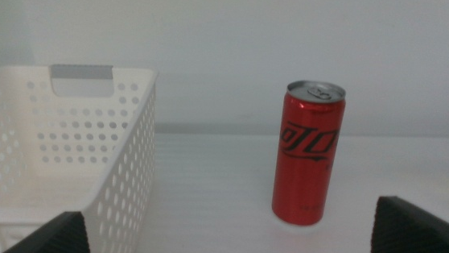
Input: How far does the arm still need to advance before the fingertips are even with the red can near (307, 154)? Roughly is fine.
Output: About 8 in.
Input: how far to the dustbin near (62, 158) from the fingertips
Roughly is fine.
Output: About 15 in.
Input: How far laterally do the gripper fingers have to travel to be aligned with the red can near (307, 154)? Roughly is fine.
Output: 3 in to the right.
